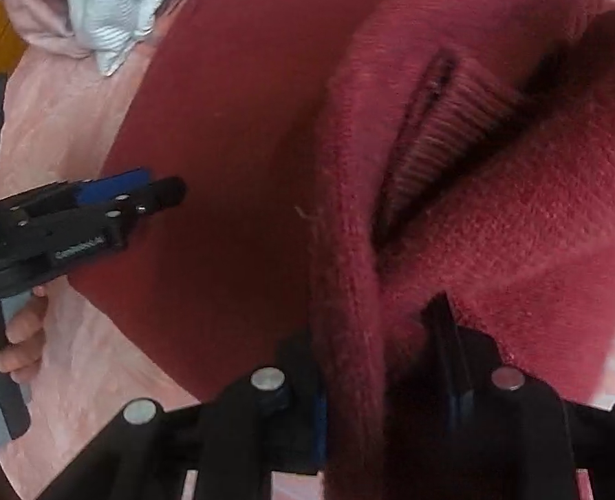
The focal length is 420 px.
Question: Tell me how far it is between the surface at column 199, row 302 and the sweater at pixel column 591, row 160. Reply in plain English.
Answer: Just about 21.9 centimeters.

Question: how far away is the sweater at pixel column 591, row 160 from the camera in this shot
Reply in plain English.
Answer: Around 8.5 centimeters.

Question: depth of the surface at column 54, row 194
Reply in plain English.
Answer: Roughly 24.3 centimeters.

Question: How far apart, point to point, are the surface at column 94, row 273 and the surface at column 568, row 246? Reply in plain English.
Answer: The distance is about 31.4 centimeters.

